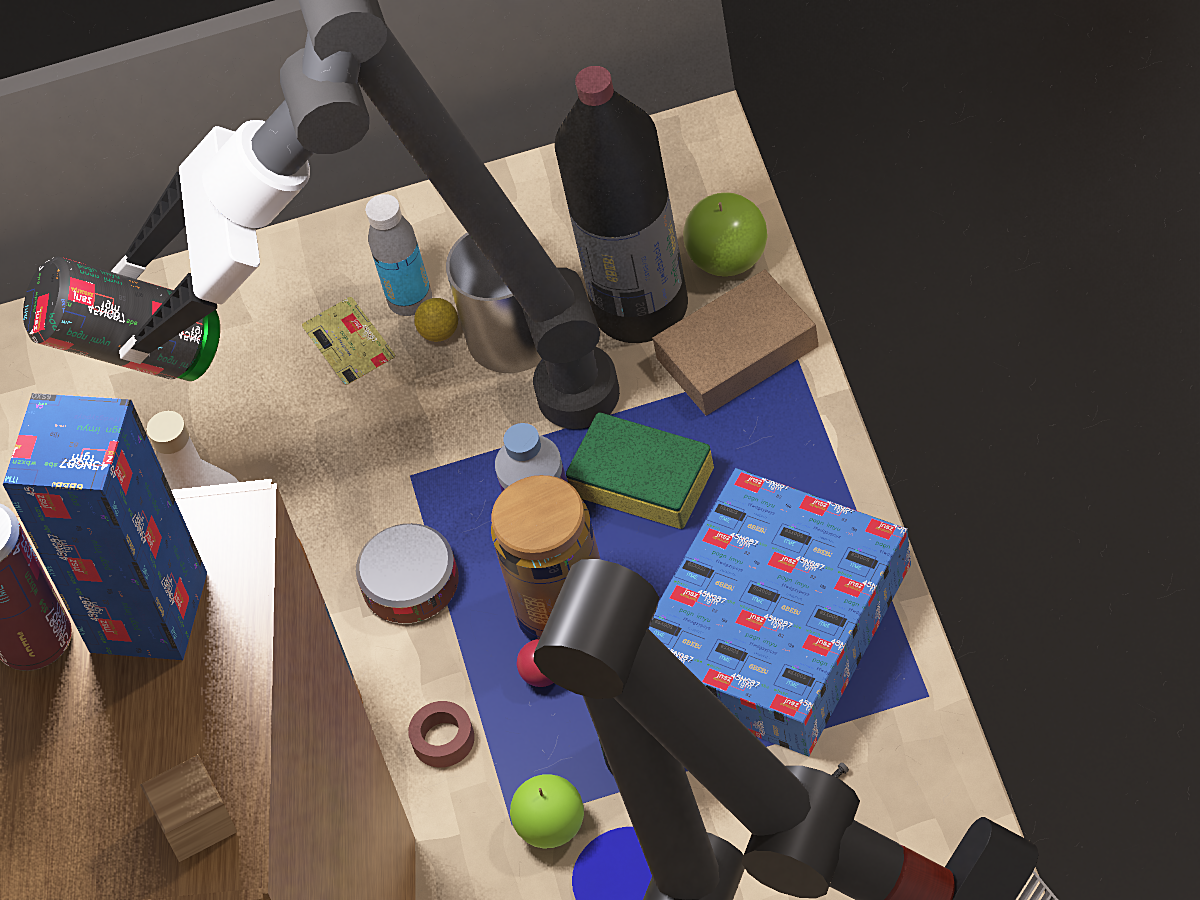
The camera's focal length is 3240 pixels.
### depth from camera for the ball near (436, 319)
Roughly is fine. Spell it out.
Two hundred ninety-one centimetres.

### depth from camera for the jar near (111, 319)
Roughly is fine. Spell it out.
Two hundred fifty-nine centimetres.

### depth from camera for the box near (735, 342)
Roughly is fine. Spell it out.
Two hundred eighty-six centimetres.

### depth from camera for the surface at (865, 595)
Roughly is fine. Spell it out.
Two hundred sixty-six centimetres.

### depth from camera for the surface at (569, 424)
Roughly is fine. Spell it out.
Two hundred eighty-six centimetres.

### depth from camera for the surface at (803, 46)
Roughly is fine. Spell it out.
Four hundred twenty-one centimetres.

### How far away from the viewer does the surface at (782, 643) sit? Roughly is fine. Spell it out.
Two hundred sixty-five centimetres.

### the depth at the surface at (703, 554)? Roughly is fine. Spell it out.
Two hundred seventy-one centimetres.

